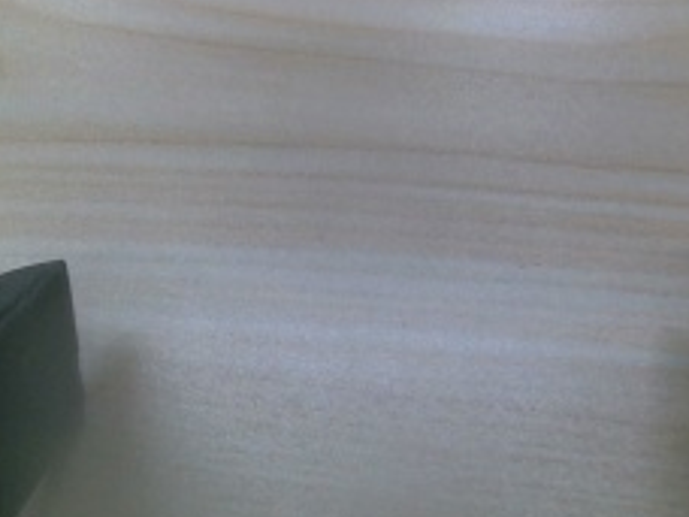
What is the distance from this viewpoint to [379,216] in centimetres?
11.4

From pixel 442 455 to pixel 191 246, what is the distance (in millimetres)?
52

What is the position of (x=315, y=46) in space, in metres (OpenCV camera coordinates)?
(-0.006, -0.042, 0.129)

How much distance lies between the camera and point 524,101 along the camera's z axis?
124mm

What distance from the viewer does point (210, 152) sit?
11.8cm

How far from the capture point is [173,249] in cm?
11.0

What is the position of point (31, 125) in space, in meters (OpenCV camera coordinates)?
(-0.058, -0.025, 0.120)

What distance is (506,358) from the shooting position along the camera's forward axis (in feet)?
0.342

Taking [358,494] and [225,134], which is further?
[225,134]

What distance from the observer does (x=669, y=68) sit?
0.128 meters

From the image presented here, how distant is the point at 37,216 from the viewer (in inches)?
4.42

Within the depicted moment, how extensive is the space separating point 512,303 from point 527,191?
0.022 meters

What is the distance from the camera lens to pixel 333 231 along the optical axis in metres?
0.112

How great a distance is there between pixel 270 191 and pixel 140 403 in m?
0.041

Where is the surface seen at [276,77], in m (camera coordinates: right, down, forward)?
(-0.013, -0.035, 0.125)

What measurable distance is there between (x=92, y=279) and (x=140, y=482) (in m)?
0.034

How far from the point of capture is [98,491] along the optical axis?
0.312 feet

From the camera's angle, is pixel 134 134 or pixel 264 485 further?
pixel 134 134

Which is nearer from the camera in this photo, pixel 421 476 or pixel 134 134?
pixel 421 476

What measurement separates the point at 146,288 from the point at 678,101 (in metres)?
0.104
